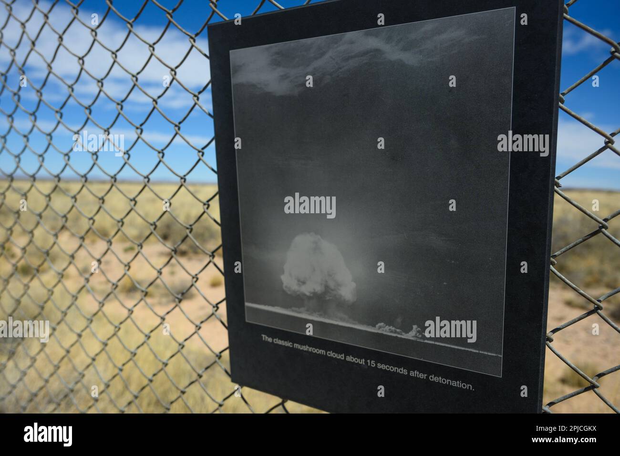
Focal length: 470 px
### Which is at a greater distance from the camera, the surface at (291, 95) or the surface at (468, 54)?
surface at (291, 95)

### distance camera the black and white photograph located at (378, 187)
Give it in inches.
20.1

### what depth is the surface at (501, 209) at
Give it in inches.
18.0

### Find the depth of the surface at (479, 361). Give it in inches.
18.9

